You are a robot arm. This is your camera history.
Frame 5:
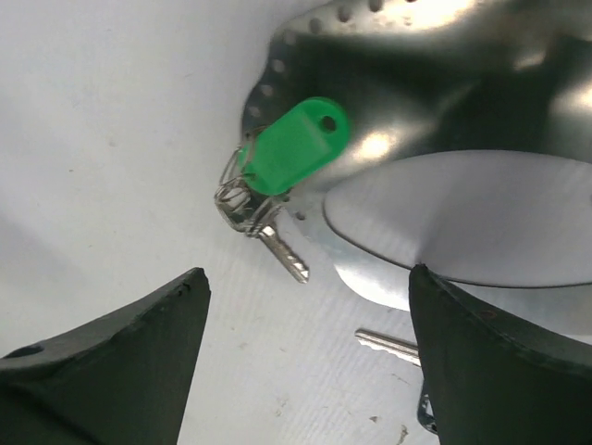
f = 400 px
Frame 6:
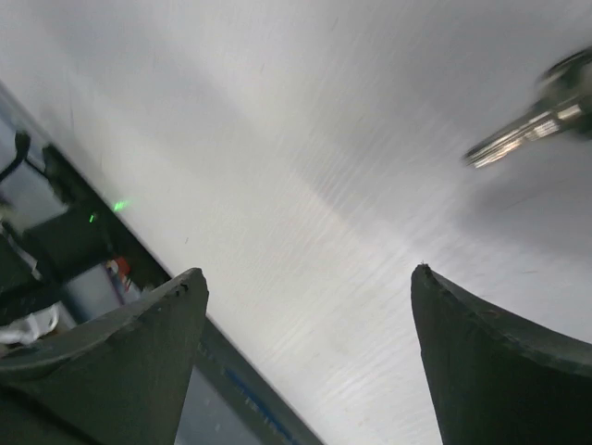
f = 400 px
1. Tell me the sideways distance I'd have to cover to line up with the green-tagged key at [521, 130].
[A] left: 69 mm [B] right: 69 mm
[B] right: 69 mm
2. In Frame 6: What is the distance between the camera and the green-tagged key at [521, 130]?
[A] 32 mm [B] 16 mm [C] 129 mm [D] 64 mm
[C] 129 mm
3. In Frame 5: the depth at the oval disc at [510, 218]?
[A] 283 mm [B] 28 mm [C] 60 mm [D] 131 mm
[D] 131 mm
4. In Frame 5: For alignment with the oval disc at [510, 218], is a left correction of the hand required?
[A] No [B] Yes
[A] No
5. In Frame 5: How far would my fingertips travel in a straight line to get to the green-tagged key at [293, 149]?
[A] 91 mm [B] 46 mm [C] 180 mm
[B] 46 mm
